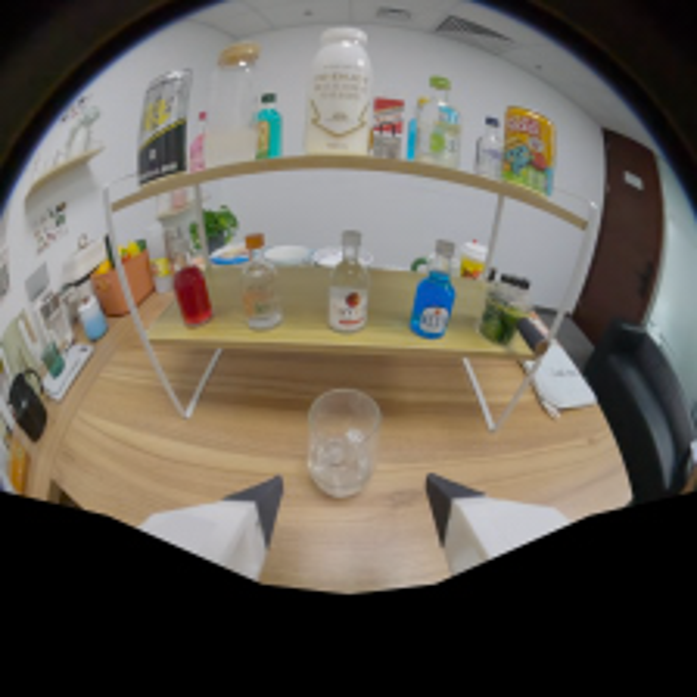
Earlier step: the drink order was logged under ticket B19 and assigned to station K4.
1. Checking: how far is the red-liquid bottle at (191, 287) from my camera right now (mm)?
Around 246mm
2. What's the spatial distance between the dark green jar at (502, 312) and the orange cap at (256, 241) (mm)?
Around 253mm
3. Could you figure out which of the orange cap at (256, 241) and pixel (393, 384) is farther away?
Pixel (393, 384)
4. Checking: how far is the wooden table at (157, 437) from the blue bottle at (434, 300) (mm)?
Around 422mm
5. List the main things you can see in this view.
There is a two-tier shelf of bottles and containers, a clear glass, a table, a black chair, a plant and a brown door.
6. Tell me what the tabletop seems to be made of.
The tabletop seems to be made of wood.
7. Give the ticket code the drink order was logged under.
B19
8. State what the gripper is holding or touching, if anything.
The gripper is not holding or touching anything; its jaws are open.
